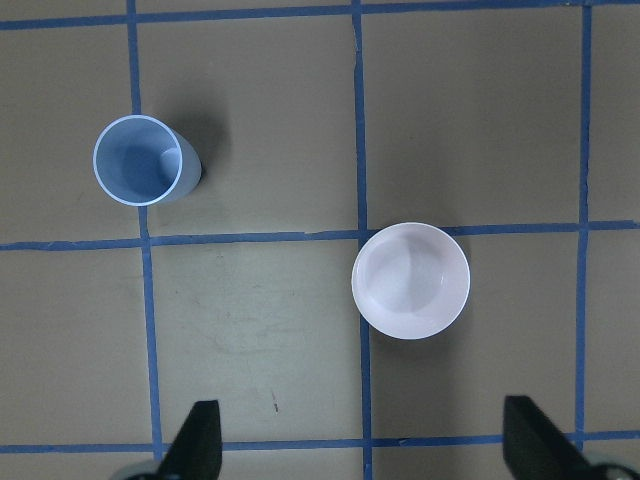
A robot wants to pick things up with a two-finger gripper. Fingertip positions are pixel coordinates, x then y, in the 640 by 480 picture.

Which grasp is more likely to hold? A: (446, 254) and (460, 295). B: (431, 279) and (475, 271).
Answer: B

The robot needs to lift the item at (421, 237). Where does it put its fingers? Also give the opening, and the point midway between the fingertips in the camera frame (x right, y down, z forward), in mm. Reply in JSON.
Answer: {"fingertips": [[426, 297], [472, 291]], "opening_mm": 50, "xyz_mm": [134, 59, 496]}

